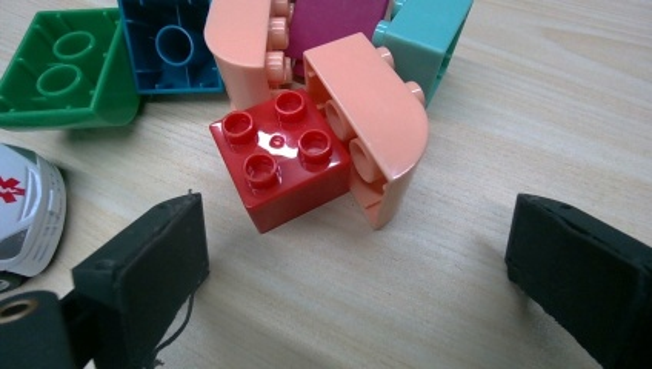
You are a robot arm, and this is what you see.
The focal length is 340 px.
(1) Find the depth of the spot at (380,326). (Unit: inches) Tell me briefly.
Solution: 3.6 inches or so.
(2) How much more depth does the spot at (303,79) have than the spot at (219,255), in inches? Tell me briefly.
Solution: Roughly 1.0 inches.
(3) Find the depth of the spot at (337,275). (Unit: inches) Tell me briefly.
Solution: Roughly 3.8 inches from the viewpoint.
(4) The spot at (77,154) — depth, in inches? Tell me briefly.
Solution: Roughly 4.7 inches.
(5) Need depth of the spot at (498,157) from the camera. (Unit: inches) Tell me briefly.
Solution: Roughly 4.5 inches from the viewpoint.
